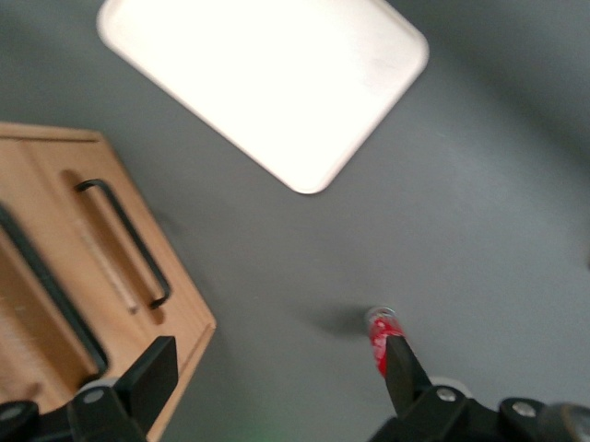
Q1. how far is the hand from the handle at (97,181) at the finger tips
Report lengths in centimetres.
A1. 34.3 centimetres

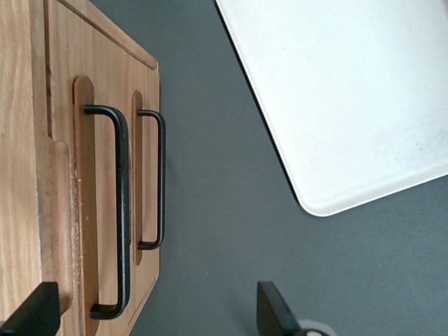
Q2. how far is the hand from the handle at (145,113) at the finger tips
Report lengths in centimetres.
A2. 26.9 centimetres

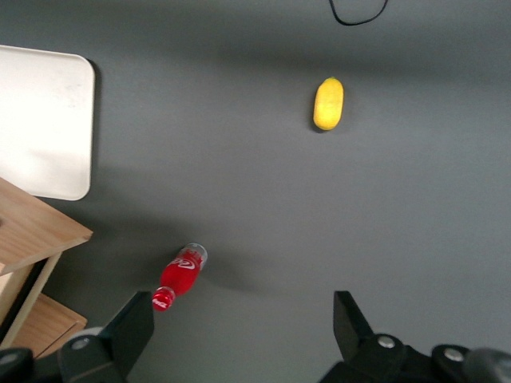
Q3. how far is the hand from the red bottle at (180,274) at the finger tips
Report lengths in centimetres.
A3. 35.1 centimetres

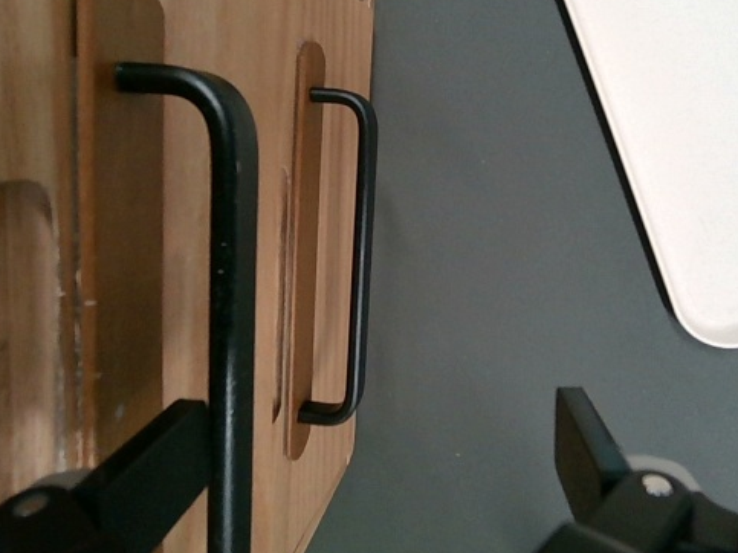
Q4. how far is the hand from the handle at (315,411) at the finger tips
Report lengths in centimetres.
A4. 16.0 centimetres

